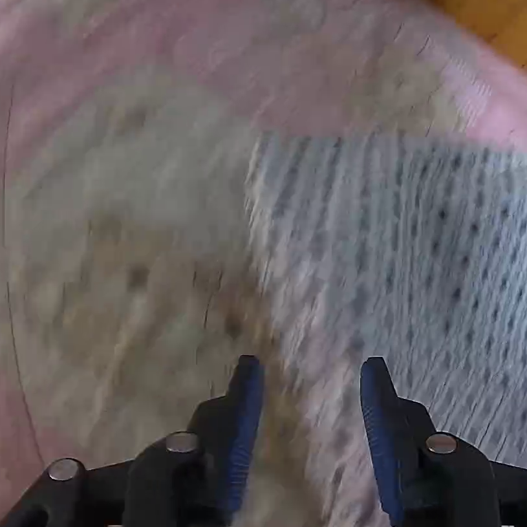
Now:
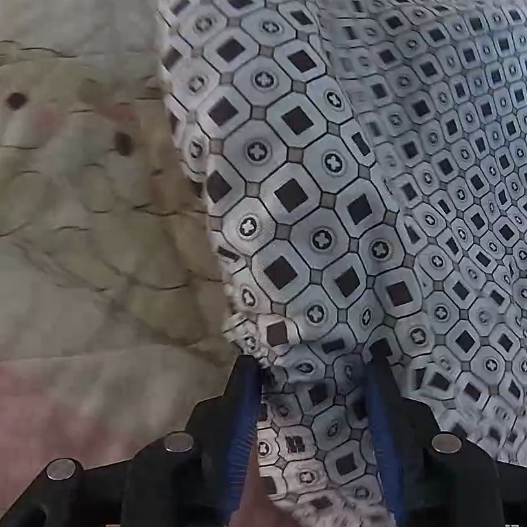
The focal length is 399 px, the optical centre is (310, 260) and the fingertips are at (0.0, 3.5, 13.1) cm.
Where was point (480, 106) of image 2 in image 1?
[498, 283]
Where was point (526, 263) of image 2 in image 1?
[516, 404]
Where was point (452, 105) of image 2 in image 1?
[478, 287]
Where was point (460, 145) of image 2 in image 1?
[480, 318]
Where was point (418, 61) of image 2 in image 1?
[457, 252]
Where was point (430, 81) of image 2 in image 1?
[464, 269]
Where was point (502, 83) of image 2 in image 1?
[518, 260]
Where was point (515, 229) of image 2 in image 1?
[511, 377]
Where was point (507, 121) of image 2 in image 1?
[517, 291]
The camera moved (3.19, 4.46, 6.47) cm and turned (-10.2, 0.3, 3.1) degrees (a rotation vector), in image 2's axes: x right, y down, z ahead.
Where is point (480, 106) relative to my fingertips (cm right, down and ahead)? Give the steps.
Same point in image 1: (498, 283)
Lens distortion: too large to triangulate
Estimated depth: about 16.6 cm
Right of the camera: about 8.0 cm
Down from the camera: about -7.3 cm
Offset = (right, down, depth) - fingertips = (8.0, -7.3, 16.6) - (0.0, 3.5, 13.1) = (8.0, -10.8, 3.5) cm
If I closed now, would that point be between the fingertips? no
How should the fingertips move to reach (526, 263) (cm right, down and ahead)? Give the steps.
Same point in image 1: (516, 404)
Lens distortion: too large to triangulate
Estimated depth: about 17.6 cm
Right of the camera: about 10.6 cm
Down from the camera: about 0.1 cm
Offset = (right, down, depth) - fingertips = (10.6, 0.1, 17.6) - (0.0, 3.5, 13.1) = (10.6, -3.4, 4.5) cm
If I closed now, would that point be between the fingertips? no
